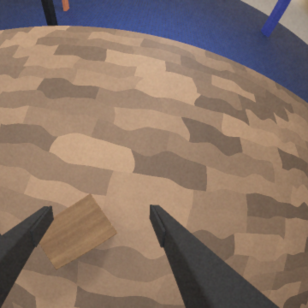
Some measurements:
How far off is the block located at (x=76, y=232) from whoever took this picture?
6.4 inches
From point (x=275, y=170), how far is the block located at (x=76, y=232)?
13.3 inches
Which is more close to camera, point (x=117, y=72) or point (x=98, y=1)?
point (x=117, y=72)
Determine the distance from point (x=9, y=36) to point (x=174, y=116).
17.6 inches
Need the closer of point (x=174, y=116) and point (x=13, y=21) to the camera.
point (x=174, y=116)
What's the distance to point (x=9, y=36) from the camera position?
11.0 inches
